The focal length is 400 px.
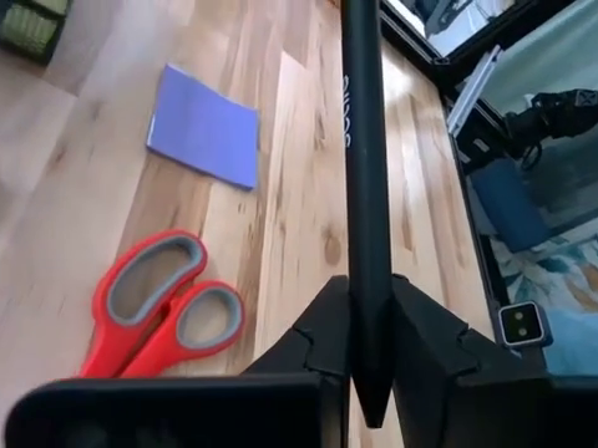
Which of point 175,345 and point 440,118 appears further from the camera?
point 440,118

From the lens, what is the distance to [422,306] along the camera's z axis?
83 millimetres

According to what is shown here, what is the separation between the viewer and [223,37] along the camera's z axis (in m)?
0.348

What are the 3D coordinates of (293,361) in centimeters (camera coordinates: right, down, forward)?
(-0.1, 2.1, 6.2)

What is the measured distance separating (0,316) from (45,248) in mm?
35

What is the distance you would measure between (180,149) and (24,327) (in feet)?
0.437

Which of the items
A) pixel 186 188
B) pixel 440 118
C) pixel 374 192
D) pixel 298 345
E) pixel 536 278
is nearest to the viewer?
pixel 298 345

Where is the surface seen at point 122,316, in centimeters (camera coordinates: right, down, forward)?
(-8.4, 4.5, 20.3)

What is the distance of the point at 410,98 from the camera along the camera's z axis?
22.25 inches

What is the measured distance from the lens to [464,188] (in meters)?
0.560

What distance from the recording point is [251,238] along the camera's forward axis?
27.5 cm

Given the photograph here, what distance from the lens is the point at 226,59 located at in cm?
33.9

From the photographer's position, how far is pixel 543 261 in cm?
195.0

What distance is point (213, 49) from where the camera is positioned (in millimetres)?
333

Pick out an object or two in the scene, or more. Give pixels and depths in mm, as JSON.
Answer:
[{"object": "slim black pen", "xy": [364, 187], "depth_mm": 97}]

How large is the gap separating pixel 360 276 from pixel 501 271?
2.395 meters

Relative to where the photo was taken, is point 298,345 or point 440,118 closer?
point 298,345

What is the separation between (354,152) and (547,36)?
300.6 cm
